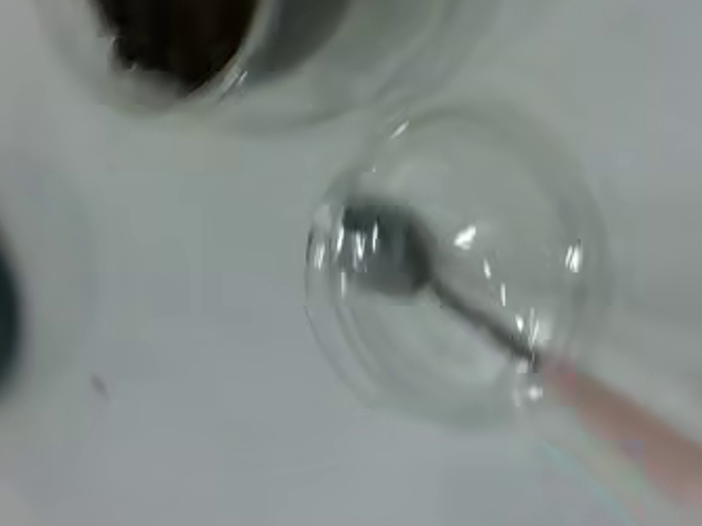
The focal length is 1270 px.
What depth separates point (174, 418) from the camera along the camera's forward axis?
43.2 centimetres

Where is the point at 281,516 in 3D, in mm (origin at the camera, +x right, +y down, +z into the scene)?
(-22, 81, 408)

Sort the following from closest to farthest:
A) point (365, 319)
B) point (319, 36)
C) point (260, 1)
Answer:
1. point (260, 1)
2. point (319, 36)
3. point (365, 319)

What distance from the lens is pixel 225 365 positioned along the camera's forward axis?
1.350 ft

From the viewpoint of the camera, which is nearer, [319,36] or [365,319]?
[319,36]

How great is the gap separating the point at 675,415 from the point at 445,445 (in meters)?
0.073

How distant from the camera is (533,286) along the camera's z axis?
0.332 m

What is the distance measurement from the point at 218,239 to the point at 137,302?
0.158 ft

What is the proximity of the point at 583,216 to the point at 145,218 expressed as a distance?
164 mm

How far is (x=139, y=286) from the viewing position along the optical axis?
0.432 metres

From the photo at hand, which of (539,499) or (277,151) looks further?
(277,151)

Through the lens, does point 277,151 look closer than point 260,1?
No

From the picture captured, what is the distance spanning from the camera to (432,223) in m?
0.348

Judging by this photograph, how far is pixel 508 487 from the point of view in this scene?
13.76 inches

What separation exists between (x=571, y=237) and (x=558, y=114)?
0.103 feet

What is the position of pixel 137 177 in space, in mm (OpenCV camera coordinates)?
(-71, -28, 423)

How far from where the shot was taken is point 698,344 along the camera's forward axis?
1.003 ft

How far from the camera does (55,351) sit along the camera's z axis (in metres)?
0.467

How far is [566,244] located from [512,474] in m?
0.068

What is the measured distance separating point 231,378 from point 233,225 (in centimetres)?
5.1

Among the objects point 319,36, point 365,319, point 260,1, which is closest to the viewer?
point 260,1

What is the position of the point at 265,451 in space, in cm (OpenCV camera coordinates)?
(-2.8, 6.1, 40.7)

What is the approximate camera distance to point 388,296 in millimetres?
363
